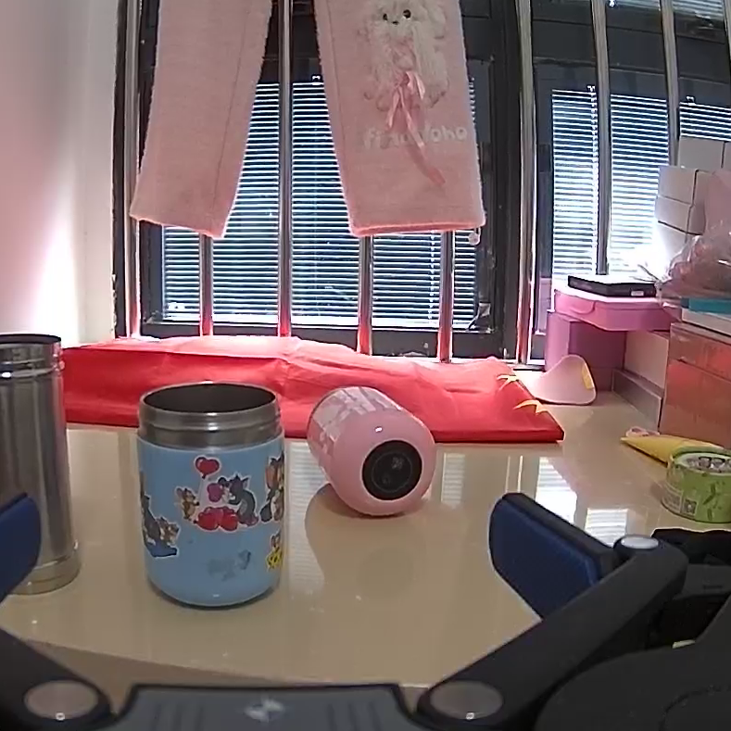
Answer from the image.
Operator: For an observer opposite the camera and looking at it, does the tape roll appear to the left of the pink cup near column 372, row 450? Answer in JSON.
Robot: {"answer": "yes"}
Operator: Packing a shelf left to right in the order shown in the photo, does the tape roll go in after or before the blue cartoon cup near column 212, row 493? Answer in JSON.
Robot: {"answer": "after"}
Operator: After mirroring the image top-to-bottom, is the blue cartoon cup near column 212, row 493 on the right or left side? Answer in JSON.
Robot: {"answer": "left"}
